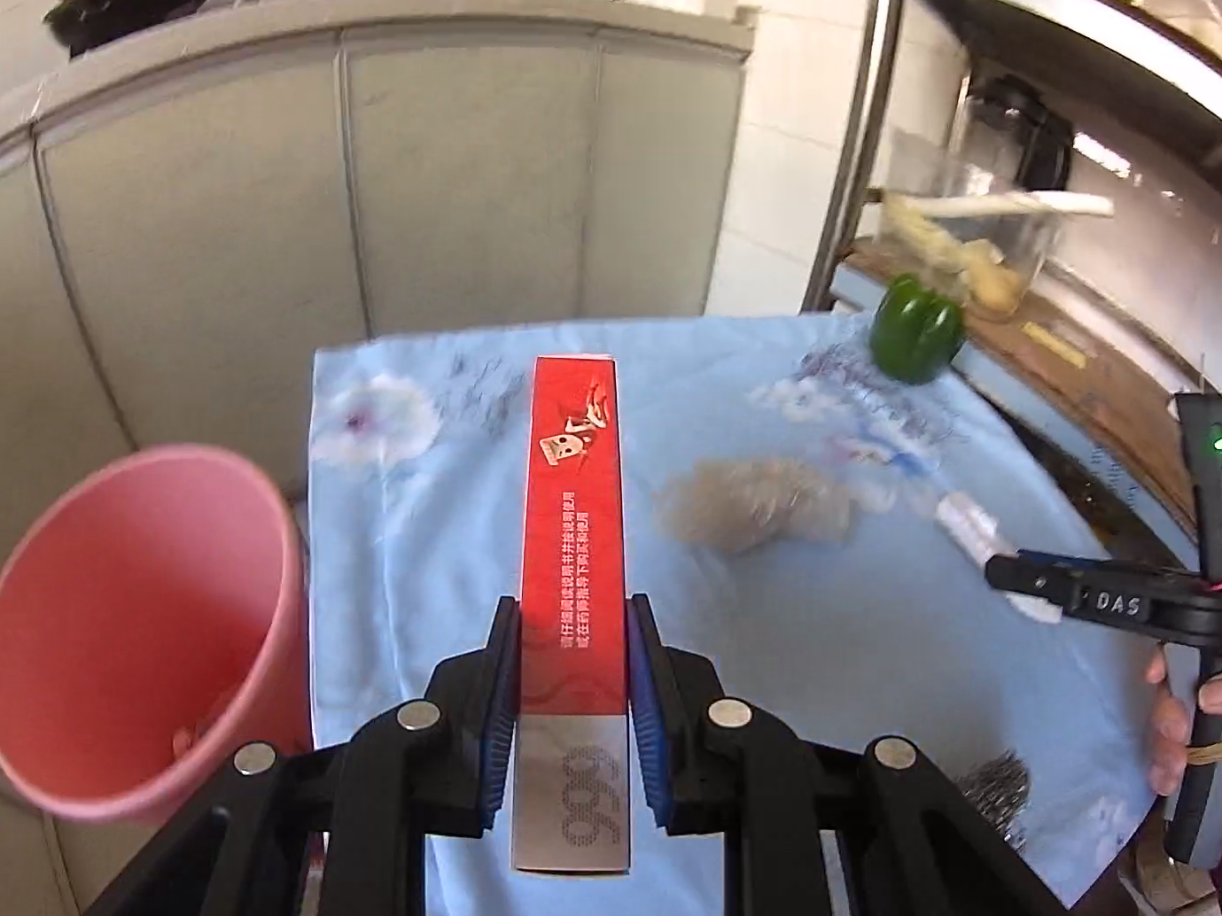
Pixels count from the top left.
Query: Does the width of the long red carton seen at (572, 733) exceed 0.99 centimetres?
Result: Yes
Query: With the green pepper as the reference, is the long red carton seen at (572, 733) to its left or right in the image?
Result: Left
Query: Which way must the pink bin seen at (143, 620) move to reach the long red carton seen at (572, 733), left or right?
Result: Right
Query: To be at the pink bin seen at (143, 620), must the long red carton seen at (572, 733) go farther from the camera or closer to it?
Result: Farther
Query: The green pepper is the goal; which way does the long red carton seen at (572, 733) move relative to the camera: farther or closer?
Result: Farther
